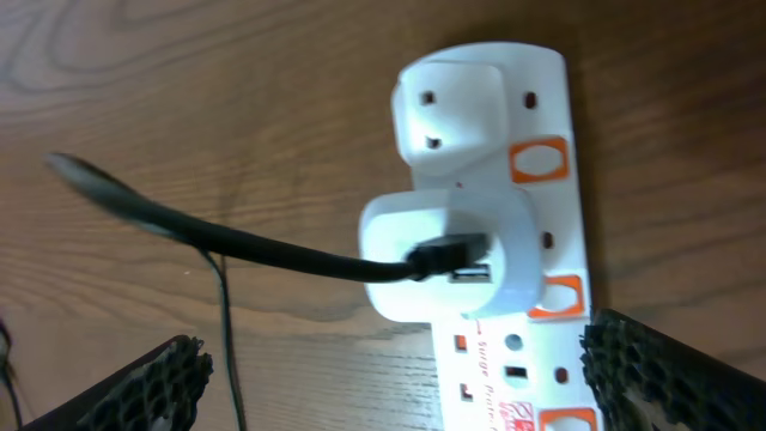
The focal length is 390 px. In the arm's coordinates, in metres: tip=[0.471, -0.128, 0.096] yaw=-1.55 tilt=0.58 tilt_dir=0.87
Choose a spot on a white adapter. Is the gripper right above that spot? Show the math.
White adapter: at (480, 99)
Going straight down, the gripper lands at: (442, 303)
Offset right in the picture ≈ 0.007 m
Offset up in the picture ≈ 0.078 m
Picture right, in the arm's axes = (cos(yaw), sin(yaw)) = (cos(-1.55), sin(-1.55)) = (0.021, -1.000)
Picture up, in the arm's axes = (-sin(yaw), cos(yaw)) = (1.000, 0.021)
Move = offset right · picture right + offset up · picture up = 0.007 · (0.021, -1.000) + 0.078 · (1.000, 0.021) = (0.078, -0.005) m
Target = tip + move = (0.471, -0.128) + (0.078, -0.005) = (0.549, -0.133) m
Length of the move = √(0.078² + (-0.005)²) = 0.078 m
Lined up (within 0.02 m)? 0.078 ≥ 0.02, so no
